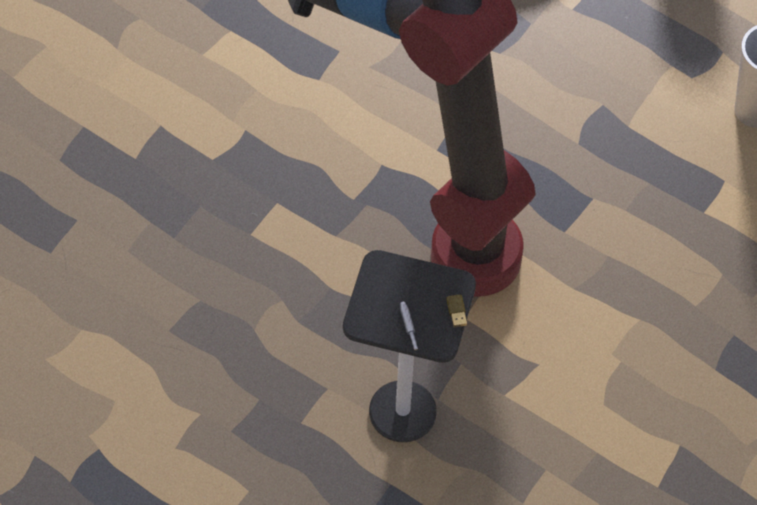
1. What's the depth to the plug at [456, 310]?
About 204 centimetres.
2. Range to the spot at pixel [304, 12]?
About 215 centimetres.
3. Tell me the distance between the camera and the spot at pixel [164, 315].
About 230 centimetres.
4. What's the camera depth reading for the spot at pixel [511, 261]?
About 230 centimetres.
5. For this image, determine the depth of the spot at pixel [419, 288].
About 206 centimetres.
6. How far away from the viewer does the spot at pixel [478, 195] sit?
About 219 centimetres.
